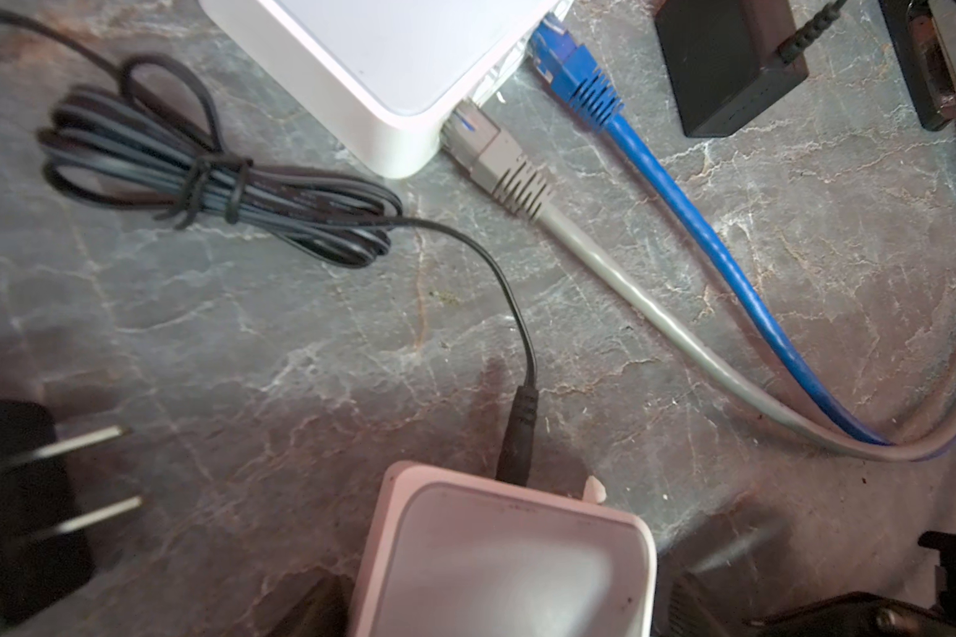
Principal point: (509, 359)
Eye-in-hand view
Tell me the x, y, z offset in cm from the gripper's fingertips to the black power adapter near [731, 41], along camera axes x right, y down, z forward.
(7.7, -15.2, 4.7)
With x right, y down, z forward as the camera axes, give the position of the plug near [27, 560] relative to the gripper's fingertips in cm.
(-7.7, -2.1, -2.7)
